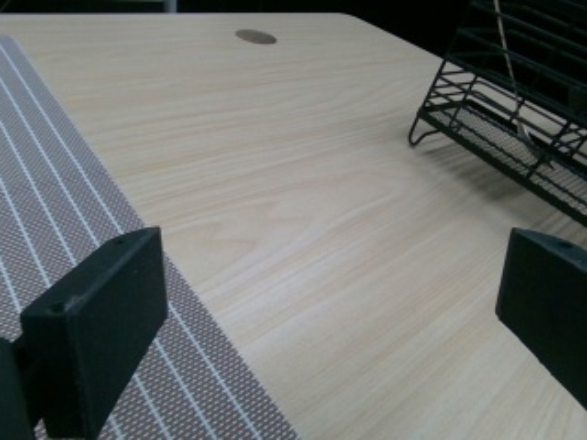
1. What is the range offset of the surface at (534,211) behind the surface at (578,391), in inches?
9
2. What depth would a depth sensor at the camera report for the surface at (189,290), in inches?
7
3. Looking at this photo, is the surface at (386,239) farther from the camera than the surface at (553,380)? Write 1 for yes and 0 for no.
1
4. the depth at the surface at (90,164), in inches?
9
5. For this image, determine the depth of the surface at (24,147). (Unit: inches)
9
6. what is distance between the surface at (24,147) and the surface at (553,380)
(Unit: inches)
12
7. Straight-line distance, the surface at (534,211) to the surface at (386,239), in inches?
6
